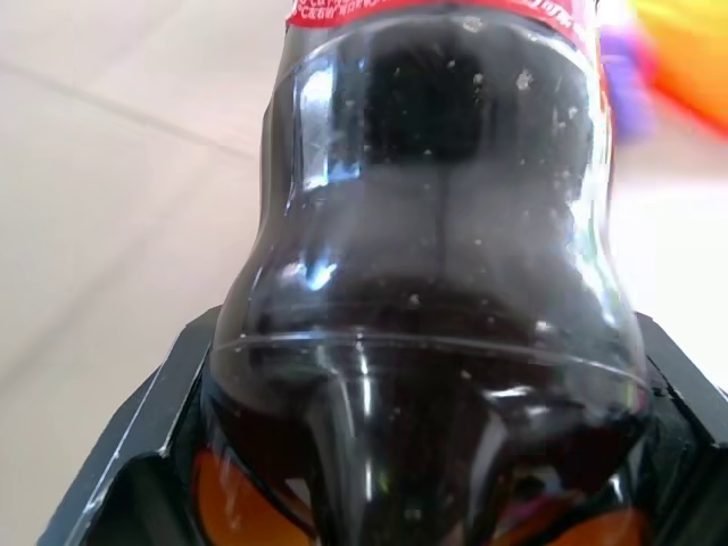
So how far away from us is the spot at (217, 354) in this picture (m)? Around 0.067 metres.
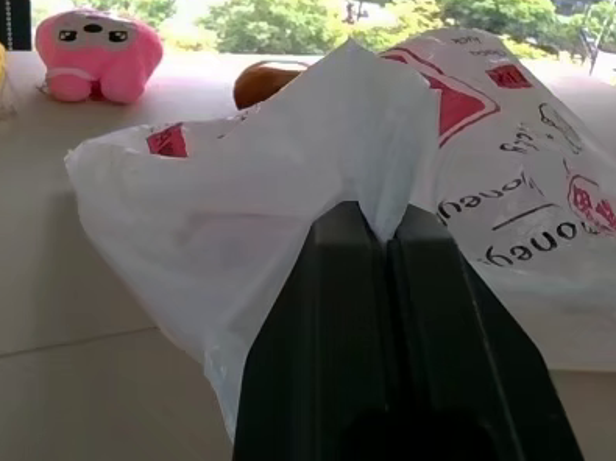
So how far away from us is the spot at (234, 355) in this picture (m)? Around 0.117 metres.
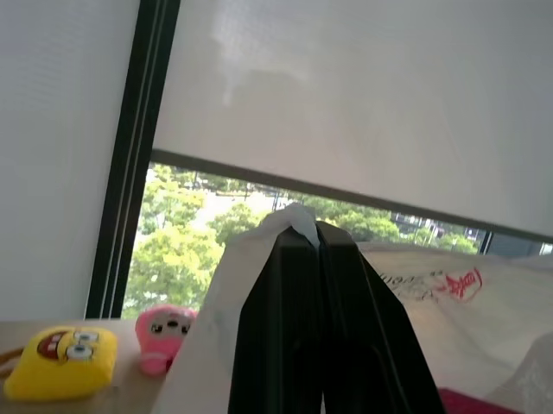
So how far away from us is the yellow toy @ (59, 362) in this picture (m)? Around 0.310 metres.
